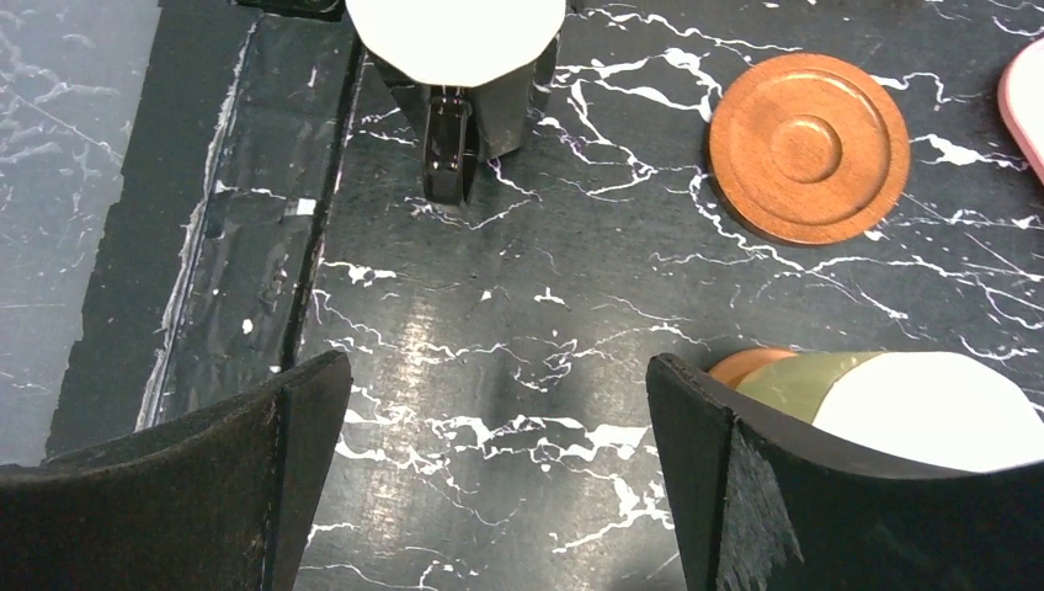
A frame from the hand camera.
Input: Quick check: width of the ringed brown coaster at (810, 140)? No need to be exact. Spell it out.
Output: One hundred eight millimetres
